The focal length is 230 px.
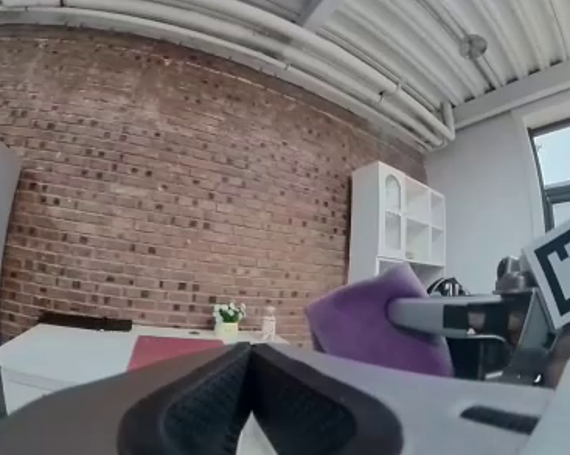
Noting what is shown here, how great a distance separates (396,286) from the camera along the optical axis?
8.87 inches

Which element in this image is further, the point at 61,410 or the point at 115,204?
the point at 115,204

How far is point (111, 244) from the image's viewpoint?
986 mm

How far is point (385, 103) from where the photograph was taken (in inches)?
71.43

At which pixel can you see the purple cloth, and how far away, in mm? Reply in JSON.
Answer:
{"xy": [378, 323], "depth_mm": 222}

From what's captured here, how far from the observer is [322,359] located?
0.307 ft

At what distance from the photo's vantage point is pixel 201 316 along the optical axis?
3.910 feet

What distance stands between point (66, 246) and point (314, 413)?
4.422ft

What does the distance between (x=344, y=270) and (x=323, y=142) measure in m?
1.002

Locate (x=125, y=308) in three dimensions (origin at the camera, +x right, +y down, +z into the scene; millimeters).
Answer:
(-806, 419, 988)

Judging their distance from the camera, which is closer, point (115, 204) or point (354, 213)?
point (115, 204)

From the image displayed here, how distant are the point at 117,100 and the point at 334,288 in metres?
1.884

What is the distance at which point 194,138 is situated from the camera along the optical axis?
126.5 centimetres

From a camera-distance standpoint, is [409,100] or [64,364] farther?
[409,100]

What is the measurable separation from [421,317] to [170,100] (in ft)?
5.068

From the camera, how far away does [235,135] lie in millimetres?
1403

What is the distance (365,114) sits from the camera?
201.9 centimetres

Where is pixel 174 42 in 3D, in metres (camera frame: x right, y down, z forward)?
(-0.704, -1.274, 1.237)
